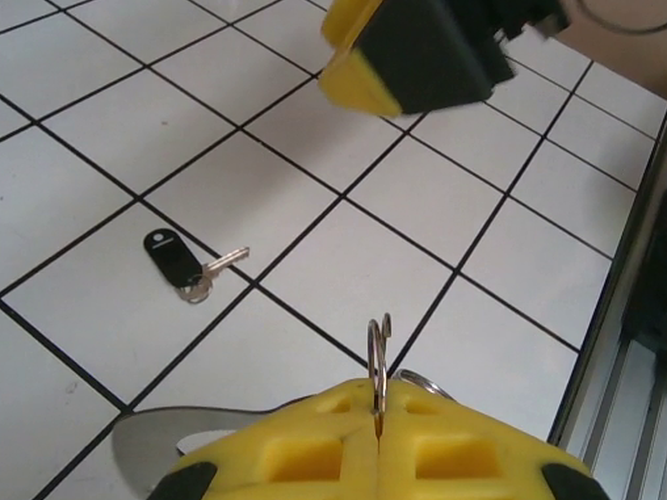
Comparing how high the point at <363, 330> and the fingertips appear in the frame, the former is higher.
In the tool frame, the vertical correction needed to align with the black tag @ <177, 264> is 0.09 meters down.
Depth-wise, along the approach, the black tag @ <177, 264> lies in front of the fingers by 0.20 meters.
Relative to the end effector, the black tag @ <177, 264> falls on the left.
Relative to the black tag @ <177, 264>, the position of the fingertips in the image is lower.
